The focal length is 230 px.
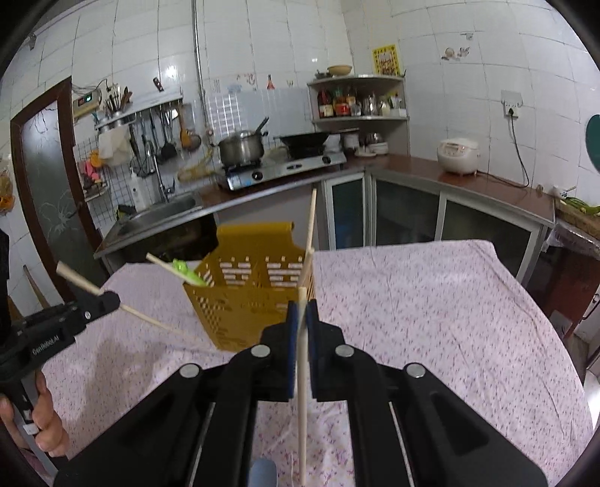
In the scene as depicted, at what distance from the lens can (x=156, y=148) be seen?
42.81 inches

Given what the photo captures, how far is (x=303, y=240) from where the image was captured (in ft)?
4.524

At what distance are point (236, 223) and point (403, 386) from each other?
110.5 cm

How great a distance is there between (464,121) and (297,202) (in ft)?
4.085

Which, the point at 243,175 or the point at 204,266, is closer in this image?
the point at 204,266

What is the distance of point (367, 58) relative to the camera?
4.706 ft

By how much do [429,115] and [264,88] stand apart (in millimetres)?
1205

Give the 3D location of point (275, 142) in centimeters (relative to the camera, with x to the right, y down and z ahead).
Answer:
(-18.3, -76.1, 157.1)

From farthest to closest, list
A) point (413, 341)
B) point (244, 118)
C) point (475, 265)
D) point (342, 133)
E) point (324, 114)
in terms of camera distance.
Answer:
point (342, 133)
point (324, 114)
point (244, 118)
point (475, 265)
point (413, 341)

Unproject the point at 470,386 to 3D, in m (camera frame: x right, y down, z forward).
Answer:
(0.220, 0.182, 0.195)

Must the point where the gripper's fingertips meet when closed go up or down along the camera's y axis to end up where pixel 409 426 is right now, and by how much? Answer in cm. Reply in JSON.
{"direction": "down", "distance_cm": 2.0}

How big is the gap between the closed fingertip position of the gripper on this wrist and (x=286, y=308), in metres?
0.121

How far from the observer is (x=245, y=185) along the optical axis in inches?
41.55

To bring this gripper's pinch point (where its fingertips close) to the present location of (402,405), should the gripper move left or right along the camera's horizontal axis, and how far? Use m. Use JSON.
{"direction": "right", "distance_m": 0.033}

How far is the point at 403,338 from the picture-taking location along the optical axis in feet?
0.961

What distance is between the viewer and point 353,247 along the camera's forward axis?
5.077 ft

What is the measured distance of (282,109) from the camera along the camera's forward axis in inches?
59.10

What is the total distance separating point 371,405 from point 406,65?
196.7 centimetres

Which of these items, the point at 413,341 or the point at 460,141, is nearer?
the point at 413,341

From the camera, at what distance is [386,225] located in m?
1.410

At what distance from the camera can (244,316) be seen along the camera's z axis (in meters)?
0.263

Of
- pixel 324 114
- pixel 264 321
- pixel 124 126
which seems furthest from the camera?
pixel 324 114

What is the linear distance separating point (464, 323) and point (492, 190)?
36.03 inches

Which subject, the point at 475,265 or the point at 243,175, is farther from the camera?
the point at 243,175

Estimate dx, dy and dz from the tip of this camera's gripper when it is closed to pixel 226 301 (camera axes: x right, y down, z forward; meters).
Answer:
(-0.087, 0.028, 0.126)

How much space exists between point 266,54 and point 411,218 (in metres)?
1.529

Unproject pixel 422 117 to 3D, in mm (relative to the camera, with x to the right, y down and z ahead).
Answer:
(895, -947, 1333)
